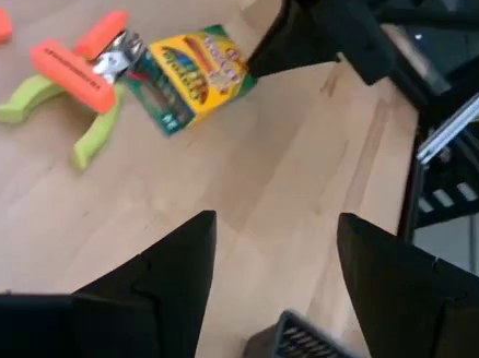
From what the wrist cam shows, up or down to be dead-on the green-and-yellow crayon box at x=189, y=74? up
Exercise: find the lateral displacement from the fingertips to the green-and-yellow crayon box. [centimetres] left: 5.7
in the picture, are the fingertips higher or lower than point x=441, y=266 higher
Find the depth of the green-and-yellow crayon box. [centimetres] 30.7
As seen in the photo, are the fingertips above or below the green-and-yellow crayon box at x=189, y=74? below
